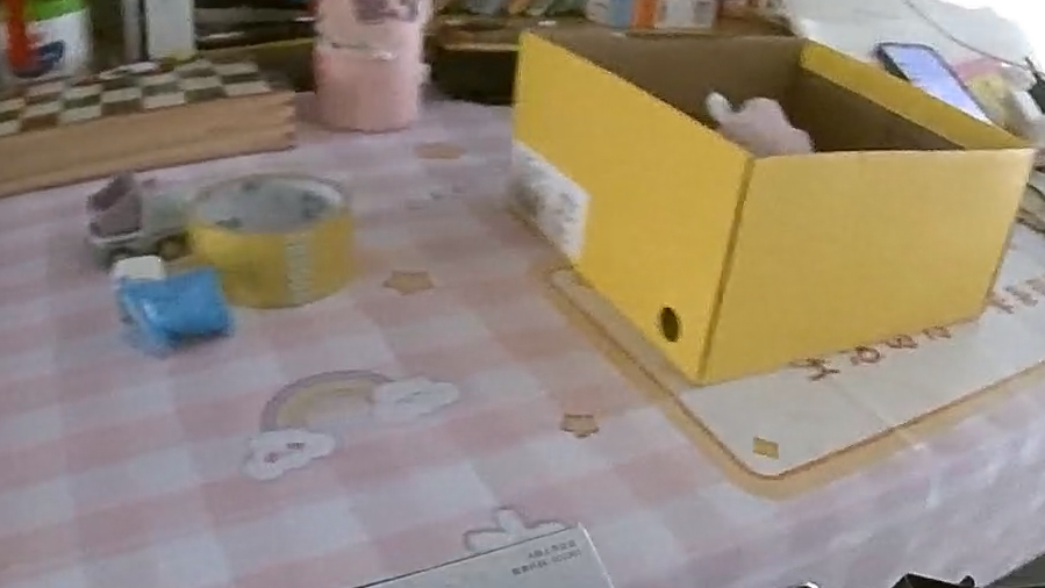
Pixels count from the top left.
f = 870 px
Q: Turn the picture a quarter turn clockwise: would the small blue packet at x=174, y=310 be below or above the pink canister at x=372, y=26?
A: above
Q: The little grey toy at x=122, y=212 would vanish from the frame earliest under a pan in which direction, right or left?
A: right
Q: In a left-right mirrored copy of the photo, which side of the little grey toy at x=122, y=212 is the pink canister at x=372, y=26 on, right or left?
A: left
